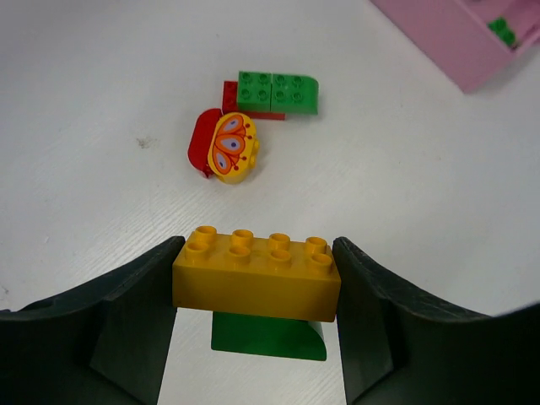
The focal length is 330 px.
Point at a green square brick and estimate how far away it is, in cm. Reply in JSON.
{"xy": [254, 94], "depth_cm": 30.5}
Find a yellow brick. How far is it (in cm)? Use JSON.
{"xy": [237, 273], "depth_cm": 11.8}
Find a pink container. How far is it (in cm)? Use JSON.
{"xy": [450, 29], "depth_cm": 31.3}
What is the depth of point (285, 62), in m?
0.352
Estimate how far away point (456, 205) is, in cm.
33.5
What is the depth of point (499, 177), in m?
0.341
